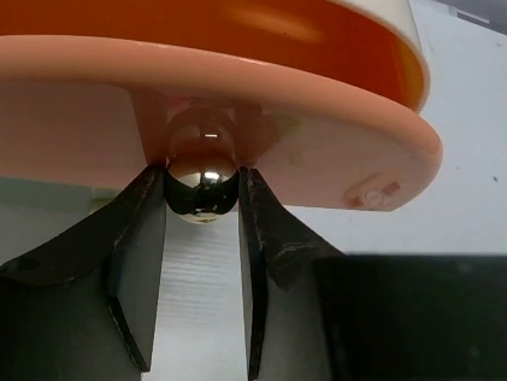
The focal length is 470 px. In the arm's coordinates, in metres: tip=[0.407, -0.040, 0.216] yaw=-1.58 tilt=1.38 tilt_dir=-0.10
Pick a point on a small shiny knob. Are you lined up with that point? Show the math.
Small shiny knob: at (202, 180)
Going straight down, the gripper lands at: (202, 178)
Offset right in the picture: about -0.006 m
Offset up in the picture: about -0.007 m
Picture right, in the arm's axes = (cos(yaw), sin(yaw)) = (cos(-1.58), sin(-1.58)) = (-0.009, -1.000)
Picture up, in the arm's axes = (-sin(yaw), cos(yaw)) = (1.000, -0.009)
Move = offset right * picture right + offset up * picture up = -0.006 * (-0.009, -1.000) + (-0.007) * (1.000, -0.009) = (-0.007, 0.006) m
Target = tip + move = (0.407, -0.040) + (-0.007, 0.006) = (0.400, -0.034) m
Distance to move = sqrt((-0.007)^2 + 0.006^2) = 0.009 m
Lined up (within 0.02 m)? 0.009 < 0.02, so yes
